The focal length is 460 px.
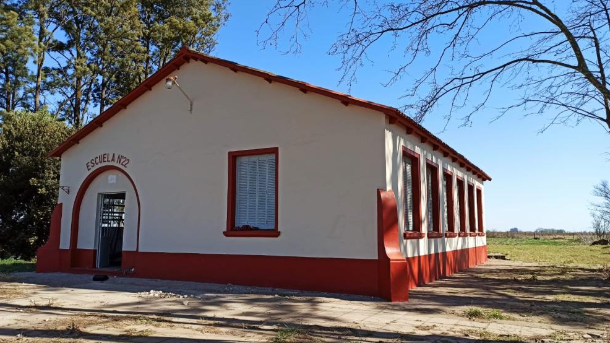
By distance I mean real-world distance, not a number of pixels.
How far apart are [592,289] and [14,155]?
2113 cm

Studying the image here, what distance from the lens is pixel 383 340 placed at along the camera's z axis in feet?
18.7

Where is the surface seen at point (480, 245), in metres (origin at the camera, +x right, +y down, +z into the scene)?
(7.54, 3.18, 19.78)

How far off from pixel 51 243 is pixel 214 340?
10.5 metres

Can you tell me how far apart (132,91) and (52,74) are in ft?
55.4

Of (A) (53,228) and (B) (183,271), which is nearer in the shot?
(B) (183,271)

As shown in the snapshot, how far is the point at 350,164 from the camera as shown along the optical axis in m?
9.57

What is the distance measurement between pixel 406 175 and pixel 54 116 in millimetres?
20022

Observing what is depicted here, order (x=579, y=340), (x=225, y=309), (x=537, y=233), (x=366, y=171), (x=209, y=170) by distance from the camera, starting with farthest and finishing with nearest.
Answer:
(x=537, y=233), (x=209, y=170), (x=366, y=171), (x=225, y=309), (x=579, y=340)

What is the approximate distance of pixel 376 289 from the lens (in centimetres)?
891

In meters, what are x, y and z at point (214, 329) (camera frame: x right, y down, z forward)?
(-1.23, 2.16, 6.29)

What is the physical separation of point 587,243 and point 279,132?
4550 cm

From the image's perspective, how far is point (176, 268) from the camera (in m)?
11.6

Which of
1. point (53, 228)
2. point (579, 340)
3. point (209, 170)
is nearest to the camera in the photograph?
point (579, 340)

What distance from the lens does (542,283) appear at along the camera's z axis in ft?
39.5

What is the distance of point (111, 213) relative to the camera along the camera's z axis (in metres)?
14.2

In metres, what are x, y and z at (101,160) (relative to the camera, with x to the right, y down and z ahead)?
(-6.00, -0.34, 13.51)

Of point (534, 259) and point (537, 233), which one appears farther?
point (537, 233)

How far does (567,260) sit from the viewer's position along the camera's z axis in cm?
2081

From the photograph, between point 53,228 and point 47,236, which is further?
point 47,236

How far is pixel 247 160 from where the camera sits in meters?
11.1

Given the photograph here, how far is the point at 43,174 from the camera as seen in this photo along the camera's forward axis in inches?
752

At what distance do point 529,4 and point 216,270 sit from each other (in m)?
9.15
